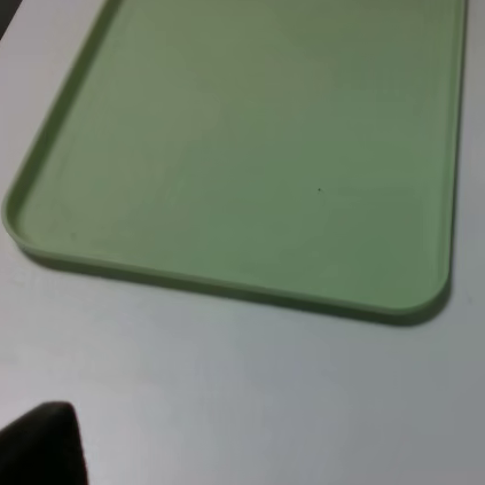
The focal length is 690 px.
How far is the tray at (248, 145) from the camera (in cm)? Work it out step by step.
Actual span ≈ 27.2 cm
Edge pixels: (38, 135), (457, 160)
Span in the image = √((457 - 38)² + (160 - 135)²) = 420 px
Distance = focal length · actual span / span in the image = 690 · 27.2 / 420 = 44.7 cm
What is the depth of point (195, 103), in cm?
47.9
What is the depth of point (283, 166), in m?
0.456
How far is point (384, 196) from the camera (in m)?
0.451
